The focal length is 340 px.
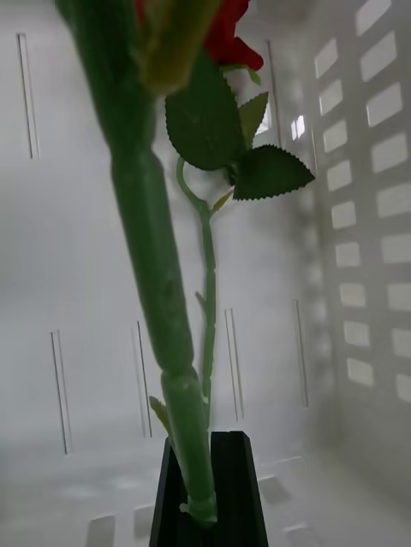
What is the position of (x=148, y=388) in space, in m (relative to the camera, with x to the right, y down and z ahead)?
(-0.033, 0.071, 0.210)

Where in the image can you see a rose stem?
(155, 266)

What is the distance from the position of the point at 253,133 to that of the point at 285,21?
0.308 feet

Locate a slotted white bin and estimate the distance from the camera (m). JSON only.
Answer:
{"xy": [367, 214], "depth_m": 0.195}

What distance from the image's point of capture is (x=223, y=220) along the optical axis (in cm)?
21.9

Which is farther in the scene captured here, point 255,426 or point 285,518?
point 255,426

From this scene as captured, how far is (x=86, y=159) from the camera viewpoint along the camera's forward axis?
206mm

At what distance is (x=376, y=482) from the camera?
0.640 ft

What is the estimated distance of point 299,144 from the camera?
9.11 inches

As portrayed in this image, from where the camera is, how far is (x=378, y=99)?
0.180 metres

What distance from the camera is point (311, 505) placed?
188mm

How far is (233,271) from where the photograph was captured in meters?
0.220

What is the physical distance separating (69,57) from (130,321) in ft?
0.553

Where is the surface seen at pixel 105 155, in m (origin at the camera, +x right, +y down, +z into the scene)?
(-0.059, -0.074, 0.208)

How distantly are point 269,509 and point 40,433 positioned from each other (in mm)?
140

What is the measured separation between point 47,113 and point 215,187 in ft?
0.368

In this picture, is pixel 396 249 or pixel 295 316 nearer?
pixel 396 249

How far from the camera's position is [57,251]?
0.202 metres
